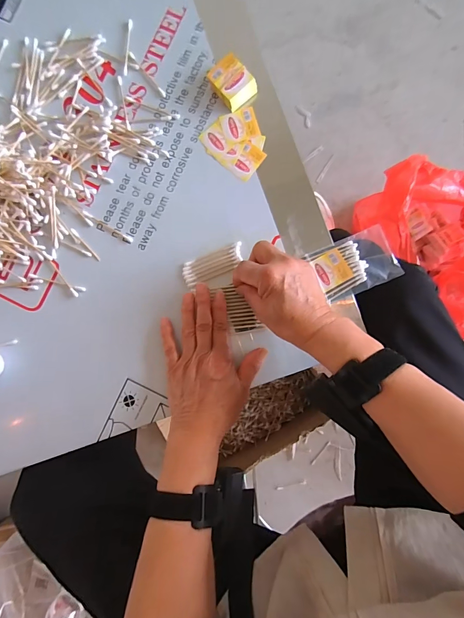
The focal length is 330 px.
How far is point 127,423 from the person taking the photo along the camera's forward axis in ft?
1.29

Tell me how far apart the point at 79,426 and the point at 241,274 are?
271 millimetres

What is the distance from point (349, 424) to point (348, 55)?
97.8cm

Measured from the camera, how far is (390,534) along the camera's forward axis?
0.29 m

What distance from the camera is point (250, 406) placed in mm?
767

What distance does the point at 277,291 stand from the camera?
316 millimetres

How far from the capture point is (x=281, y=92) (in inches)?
34.43

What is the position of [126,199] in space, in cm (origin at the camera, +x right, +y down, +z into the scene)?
(-13.0, -13.6, 40.9)

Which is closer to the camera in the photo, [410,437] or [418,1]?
[410,437]

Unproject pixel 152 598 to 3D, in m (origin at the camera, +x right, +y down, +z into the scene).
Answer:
(-0.063, 0.228, 0.260)

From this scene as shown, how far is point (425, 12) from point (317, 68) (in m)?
0.33

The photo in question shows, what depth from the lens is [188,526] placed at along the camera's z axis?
29.5cm

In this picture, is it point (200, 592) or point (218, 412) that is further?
point (218, 412)

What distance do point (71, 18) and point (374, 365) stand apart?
547 millimetres

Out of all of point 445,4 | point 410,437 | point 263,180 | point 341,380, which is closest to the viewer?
point 410,437

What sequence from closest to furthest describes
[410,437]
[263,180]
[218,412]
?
[410,437] < [218,412] < [263,180]

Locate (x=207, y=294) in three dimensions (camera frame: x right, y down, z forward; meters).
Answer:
(-0.028, -0.016, 0.380)

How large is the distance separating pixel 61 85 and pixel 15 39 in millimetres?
88

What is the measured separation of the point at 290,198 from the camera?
0.40 m

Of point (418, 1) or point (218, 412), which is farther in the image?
point (418, 1)

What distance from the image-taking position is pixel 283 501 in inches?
32.03

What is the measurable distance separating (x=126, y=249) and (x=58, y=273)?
89 mm

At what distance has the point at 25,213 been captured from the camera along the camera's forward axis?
395mm
